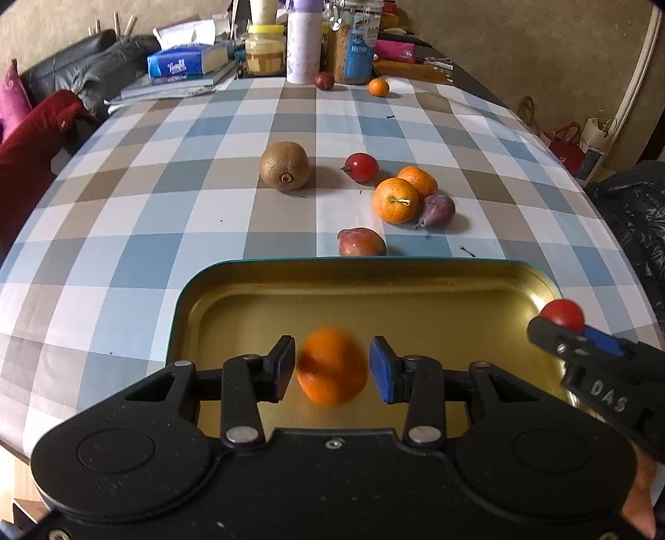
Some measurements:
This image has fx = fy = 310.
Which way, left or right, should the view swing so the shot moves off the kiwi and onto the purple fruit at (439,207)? right
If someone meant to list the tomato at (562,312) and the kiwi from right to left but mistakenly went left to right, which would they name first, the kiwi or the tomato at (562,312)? the kiwi
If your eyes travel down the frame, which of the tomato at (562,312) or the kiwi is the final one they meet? the tomato
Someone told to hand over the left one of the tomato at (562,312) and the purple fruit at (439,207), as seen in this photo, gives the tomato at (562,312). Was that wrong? yes
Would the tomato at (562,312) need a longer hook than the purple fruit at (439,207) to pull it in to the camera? no
